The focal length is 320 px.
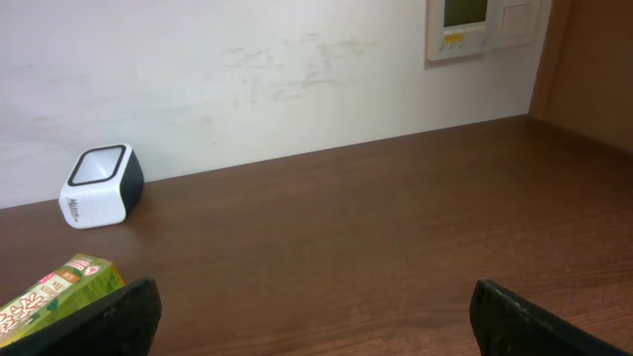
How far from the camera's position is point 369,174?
1.742ft

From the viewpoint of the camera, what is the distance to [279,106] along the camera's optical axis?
0.591m

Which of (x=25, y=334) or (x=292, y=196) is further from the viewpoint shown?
(x=292, y=196)

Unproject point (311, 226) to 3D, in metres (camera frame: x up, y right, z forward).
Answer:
(-0.066, -0.003, 0.424)

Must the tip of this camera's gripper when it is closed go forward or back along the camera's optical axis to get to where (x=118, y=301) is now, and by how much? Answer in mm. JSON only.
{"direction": "back", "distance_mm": 18}

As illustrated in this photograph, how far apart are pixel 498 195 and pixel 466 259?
0.147 metres

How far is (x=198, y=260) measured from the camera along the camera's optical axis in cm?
38.9

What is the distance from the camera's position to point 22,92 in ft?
1.675

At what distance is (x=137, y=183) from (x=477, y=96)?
66.8cm

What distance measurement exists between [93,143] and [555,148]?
79.9 cm

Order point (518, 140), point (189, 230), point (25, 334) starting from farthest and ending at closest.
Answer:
point (518, 140)
point (189, 230)
point (25, 334)

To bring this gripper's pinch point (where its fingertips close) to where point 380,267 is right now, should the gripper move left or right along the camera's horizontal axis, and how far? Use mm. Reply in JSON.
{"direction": "right", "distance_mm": 72}

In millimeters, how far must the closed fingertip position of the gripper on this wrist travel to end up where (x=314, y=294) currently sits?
242

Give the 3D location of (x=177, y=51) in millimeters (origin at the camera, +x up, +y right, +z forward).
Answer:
(205, -223, 523)

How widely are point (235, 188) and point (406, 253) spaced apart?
30.8cm

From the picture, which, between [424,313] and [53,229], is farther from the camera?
[53,229]

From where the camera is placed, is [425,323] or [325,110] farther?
[325,110]

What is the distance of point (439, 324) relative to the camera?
276 mm

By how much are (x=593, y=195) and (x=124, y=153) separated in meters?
0.683

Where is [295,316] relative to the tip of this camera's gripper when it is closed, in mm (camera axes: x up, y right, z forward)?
(-97, -17, 206)

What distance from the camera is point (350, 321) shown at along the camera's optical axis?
289 millimetres

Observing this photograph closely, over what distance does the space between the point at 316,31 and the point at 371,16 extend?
9.9 cm

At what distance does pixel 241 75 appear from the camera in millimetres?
556

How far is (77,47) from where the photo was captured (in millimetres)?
496

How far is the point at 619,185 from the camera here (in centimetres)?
42.4

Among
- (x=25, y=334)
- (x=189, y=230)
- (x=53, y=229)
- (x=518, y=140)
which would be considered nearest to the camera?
(x=25, y=334)

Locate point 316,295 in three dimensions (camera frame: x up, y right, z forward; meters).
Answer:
(-0.118, 0.003, 0.320)
